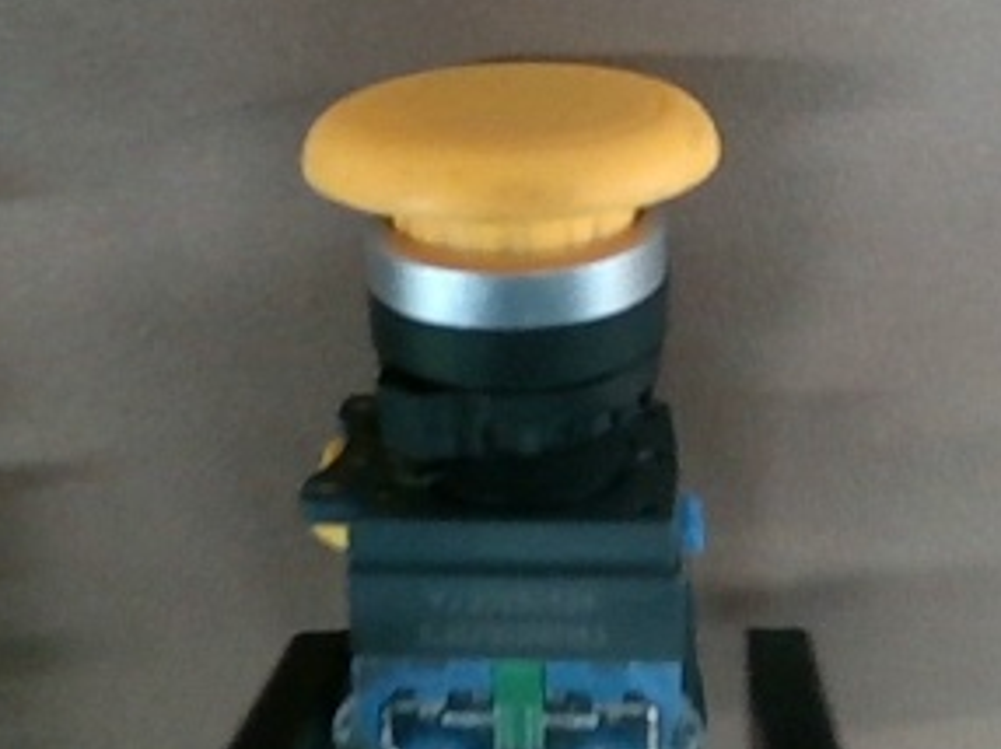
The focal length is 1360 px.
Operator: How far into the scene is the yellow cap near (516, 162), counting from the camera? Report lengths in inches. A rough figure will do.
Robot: 5 inches
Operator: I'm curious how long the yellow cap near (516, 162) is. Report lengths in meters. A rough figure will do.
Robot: 0.04 meters
